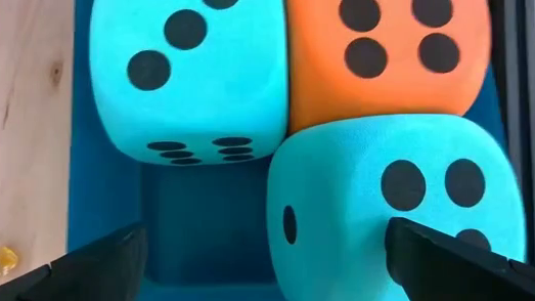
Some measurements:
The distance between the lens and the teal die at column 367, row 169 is 0.12 m.
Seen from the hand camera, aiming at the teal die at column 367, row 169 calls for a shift up.
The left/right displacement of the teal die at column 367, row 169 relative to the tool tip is 0.03 m right.
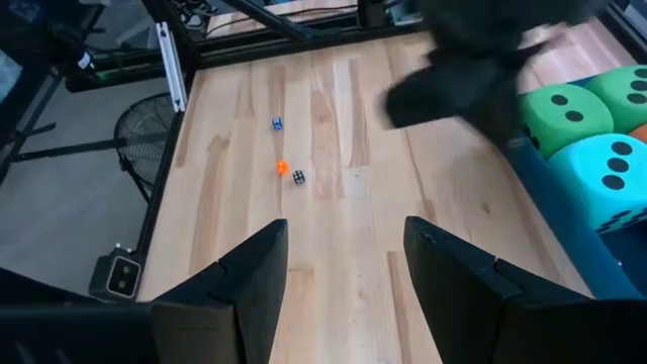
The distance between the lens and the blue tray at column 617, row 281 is 0.29 m.
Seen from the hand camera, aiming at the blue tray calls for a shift down.
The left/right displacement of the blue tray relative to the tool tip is 0.25 m right.
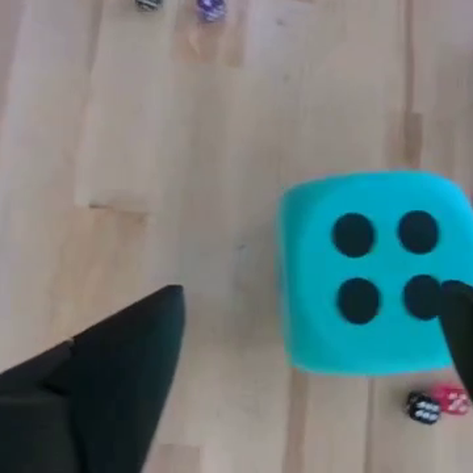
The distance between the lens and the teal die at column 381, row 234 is 0.16 m.
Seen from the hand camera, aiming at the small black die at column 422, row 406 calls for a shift down.
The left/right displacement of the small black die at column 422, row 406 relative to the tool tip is 0.06 m right.
